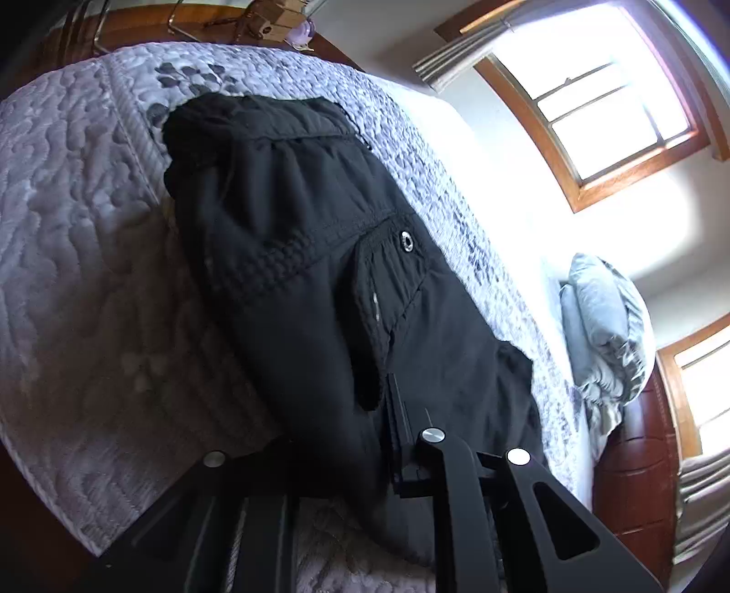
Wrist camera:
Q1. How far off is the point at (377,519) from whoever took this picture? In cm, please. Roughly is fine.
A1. It's roughly 9cm from the lens.

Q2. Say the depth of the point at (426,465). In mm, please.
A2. Depth: 71mm.

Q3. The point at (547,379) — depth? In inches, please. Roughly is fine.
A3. I'd estimate 25in.

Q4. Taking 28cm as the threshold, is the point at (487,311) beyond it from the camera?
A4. Yes

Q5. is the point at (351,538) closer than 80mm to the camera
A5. No

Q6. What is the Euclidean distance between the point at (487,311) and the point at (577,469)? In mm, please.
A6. I get 812mm.

